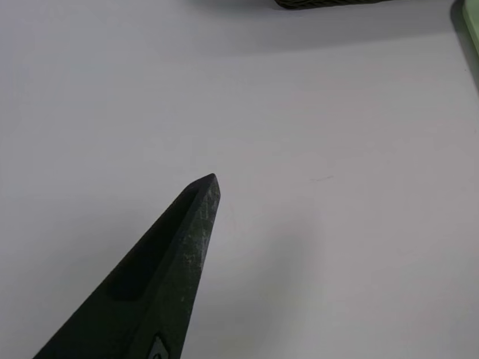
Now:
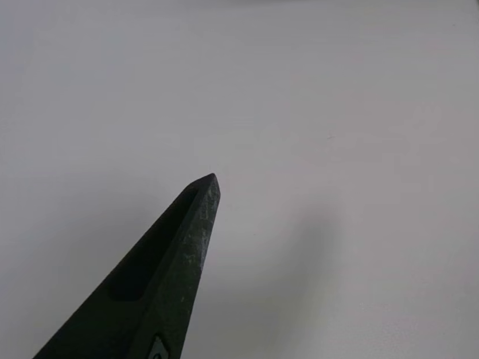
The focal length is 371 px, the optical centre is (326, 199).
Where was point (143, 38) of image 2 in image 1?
[157, 82]
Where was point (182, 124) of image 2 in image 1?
[192, 163]
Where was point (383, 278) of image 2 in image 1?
[377, 309]
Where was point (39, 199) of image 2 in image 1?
[57, 231]
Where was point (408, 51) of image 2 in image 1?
[400, 98]
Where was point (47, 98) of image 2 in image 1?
[67, 136]
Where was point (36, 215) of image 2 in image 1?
[54, 246]
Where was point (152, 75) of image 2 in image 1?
[165, 117]
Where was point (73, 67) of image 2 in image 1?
[91, 108]
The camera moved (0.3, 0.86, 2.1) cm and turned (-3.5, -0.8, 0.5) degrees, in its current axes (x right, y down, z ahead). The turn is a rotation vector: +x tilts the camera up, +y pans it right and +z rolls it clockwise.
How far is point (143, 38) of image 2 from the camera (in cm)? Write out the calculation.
In image 1: (157, 82)
Lens distortion: small
Without the rotation = (157, 82) rotated by (3.5, 0.8, -0.5) degrees = (159, 59)
Disparity in y = 59 − 38 = 21 px
Pixels from centre = 59 − 199 = -140 px
Depth = (focal length × move down − pixels from centre × move ahead) / disparity = (371 × 0.86 − (-140) × 2.1) / 21 = (319.06 − (-294)) / 21 = 613.06 / 21 = 29.2 cm
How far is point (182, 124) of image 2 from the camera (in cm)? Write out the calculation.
In image 1: (192, 163)
Lens distortion: small
Without the rotation = (192, 163) rotated by (3.5, 0.8, -0.5) degrees = (196, 141)
Disparity in y = 141 − 124 = 17 px
Pixels from centre = 141 − 199 = -58 px
Depth = (focal length × move down − pixels from centre × move ahead) / disparity = (371 × 0.86 − (-58) × 2.1) / 17 = (319.06 − (-121.8)) / 17 = 440.86 / 17 = 25.9 cm
